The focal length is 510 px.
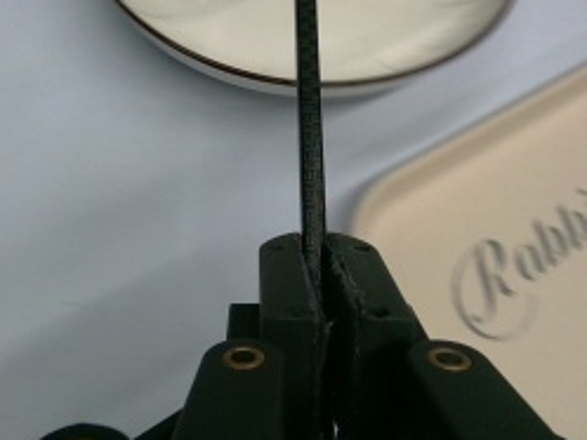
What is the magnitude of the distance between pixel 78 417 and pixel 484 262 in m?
0.150

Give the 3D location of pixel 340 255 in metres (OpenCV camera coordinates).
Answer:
(0.008, 0.007, 0.093)

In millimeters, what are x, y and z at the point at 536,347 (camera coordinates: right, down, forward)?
(85, 45, 181)

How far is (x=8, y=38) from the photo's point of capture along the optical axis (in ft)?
0.677

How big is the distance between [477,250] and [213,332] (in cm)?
10.2

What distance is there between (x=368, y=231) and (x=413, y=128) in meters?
0.054

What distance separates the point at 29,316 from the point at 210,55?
0.118m

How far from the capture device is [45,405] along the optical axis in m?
0.153

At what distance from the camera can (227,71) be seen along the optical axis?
0.178 m

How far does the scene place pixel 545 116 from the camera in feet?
0.736

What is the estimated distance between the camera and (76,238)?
0.177m

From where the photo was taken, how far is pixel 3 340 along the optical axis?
0.159 m

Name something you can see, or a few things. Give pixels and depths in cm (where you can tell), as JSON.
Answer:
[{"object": "white saucer", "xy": [218, 22], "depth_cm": 21.3}, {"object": "thin black chopstick", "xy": [310, 114]}]

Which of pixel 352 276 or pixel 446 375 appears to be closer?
pixel 446 375

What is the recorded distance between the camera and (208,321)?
171 millimetres

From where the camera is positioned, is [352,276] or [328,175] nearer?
[352,276]

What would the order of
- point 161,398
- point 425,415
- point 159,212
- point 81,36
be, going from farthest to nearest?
point 81,36 → point 159,212 → point 161,398 → point 425,415

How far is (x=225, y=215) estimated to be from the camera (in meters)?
0.188
